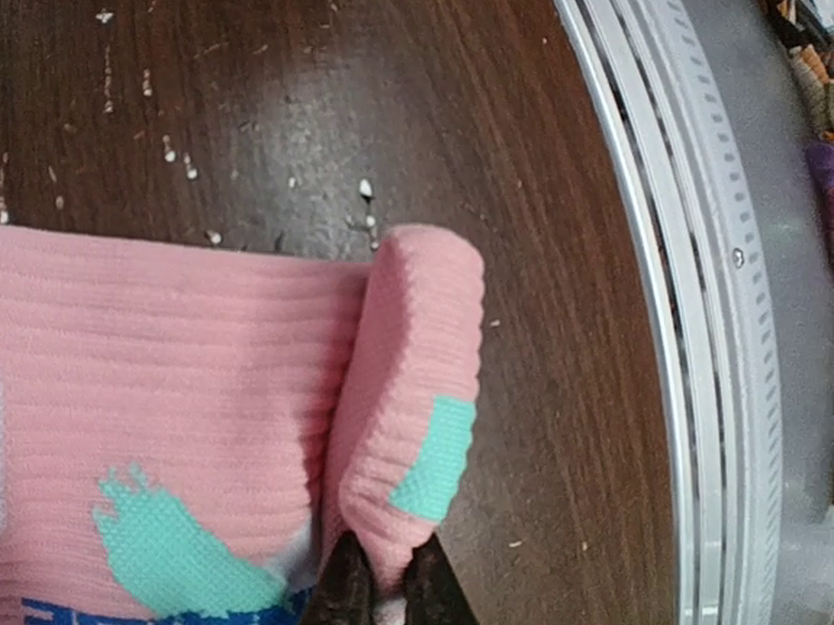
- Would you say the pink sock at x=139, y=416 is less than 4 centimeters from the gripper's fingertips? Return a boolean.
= False
